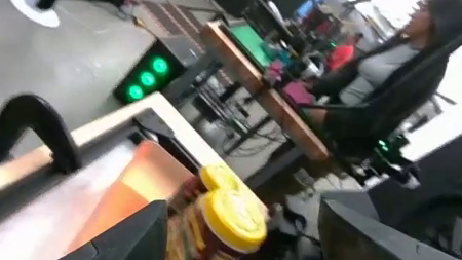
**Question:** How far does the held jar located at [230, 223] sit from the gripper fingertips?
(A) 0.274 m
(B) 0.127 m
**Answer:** B

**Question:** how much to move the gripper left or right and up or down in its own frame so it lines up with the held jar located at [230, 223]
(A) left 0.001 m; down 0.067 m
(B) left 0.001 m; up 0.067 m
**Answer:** A

